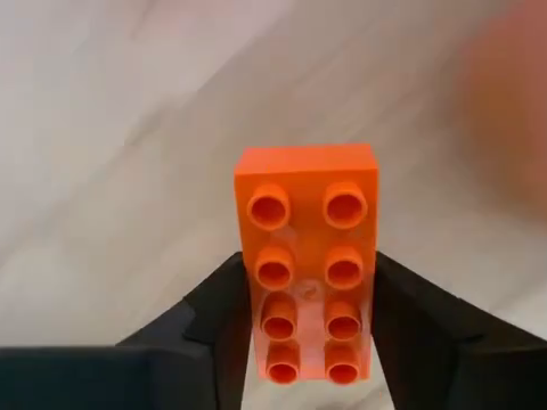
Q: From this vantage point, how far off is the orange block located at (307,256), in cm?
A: ~8.8 cm
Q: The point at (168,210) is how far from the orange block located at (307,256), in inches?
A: ~4.3 in
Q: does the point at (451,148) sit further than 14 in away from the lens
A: No
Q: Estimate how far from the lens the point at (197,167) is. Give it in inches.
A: ~6.9 in
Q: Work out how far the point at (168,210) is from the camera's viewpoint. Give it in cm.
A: ~17.9 cm
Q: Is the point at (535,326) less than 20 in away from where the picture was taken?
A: Yes
